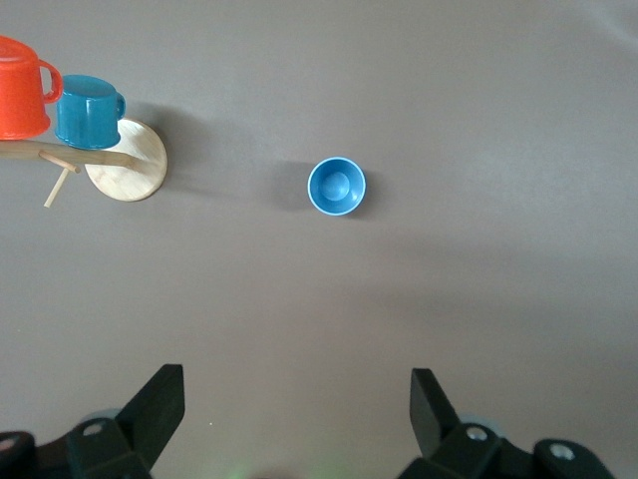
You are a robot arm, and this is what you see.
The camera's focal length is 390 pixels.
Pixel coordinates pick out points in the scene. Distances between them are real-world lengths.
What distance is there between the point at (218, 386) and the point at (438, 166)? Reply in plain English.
Straight line: 53.7 cm.
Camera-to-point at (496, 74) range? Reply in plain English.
Looks like 60.0 cm.
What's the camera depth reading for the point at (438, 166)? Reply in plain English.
The point at (438, 166) sits about 62.4 cm away.
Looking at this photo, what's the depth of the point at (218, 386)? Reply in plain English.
That's 68.9 cm.
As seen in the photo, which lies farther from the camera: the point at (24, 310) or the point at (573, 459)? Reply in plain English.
I'd go with the point at (24, 310).
